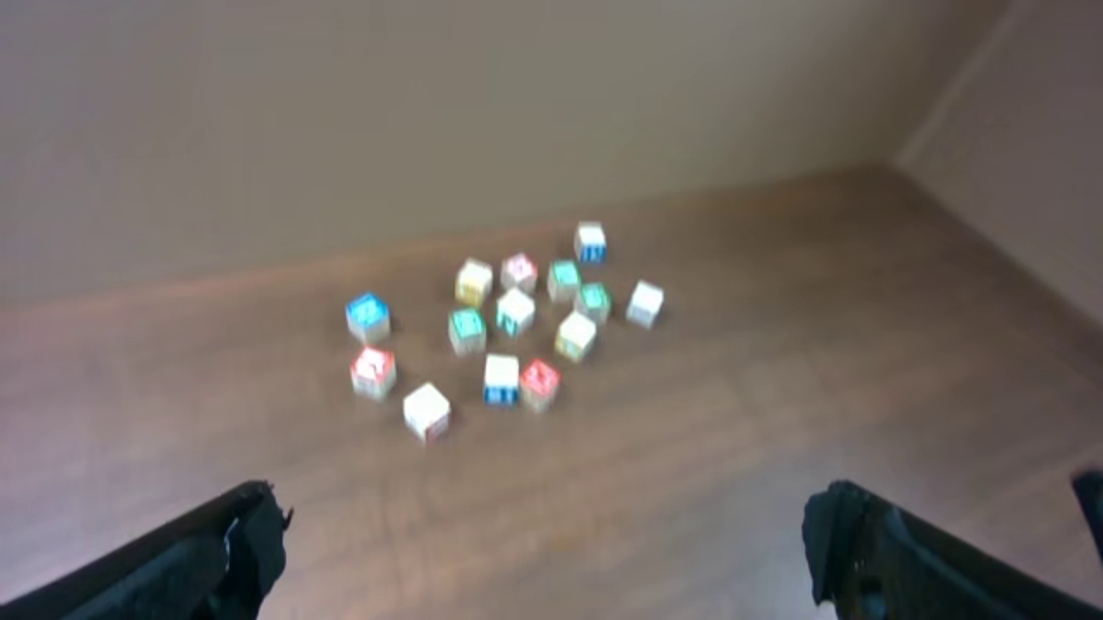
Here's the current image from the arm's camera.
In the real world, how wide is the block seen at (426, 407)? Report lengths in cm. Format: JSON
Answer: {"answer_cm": 3.6}
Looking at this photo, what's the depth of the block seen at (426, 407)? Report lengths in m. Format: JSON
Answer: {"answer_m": 0.484}
